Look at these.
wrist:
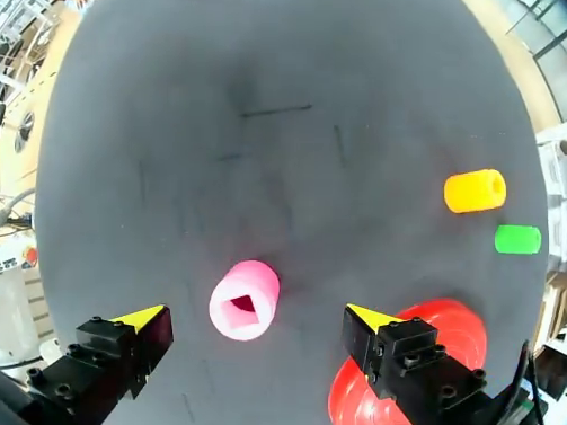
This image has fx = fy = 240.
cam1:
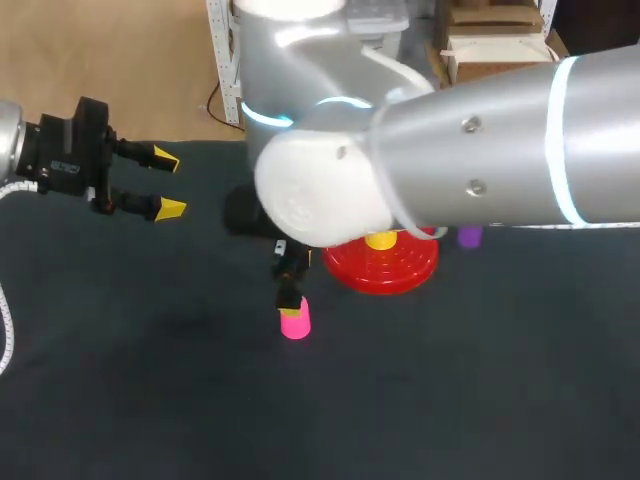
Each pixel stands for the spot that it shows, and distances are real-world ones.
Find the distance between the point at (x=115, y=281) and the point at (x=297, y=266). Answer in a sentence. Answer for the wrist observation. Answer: The real-world distance between the point at (x=115, y=281) and the point at (x=297, y=266) is approximately 0.16 meters.
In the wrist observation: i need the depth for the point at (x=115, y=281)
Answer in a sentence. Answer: The distance from the camera to the point at (x=115, y=281) is 0.16 meters.
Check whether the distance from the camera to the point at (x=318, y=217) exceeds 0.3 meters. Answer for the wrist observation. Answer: Nope
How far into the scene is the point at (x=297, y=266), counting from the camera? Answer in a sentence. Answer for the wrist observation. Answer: From the lens, the point at (x=297, y=266) is about 0.16 meters away.
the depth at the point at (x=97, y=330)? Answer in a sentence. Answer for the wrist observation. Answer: Relative to the camera, the point at (x=97, y=330) sits at a depth of 0.05 meters.
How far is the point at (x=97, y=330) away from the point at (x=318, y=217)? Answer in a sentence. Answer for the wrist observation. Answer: As the crow flies, the point at (x=97, y=330) to the point at (x=318, y=217) is 0.15 meters.
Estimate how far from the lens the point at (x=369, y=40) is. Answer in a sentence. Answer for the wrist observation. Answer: The distance between the camera and the point at (x=369, y=40) comes out to 0.17 meters.
